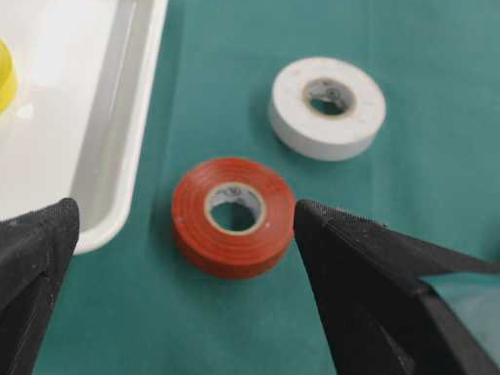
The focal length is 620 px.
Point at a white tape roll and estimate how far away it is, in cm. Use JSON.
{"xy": [329, 82], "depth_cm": 42.6}
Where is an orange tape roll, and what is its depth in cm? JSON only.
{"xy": [227, 254], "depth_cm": 34.5}
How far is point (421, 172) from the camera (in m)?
0.410
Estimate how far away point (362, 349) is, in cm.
12.9
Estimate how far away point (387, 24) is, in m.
0.487
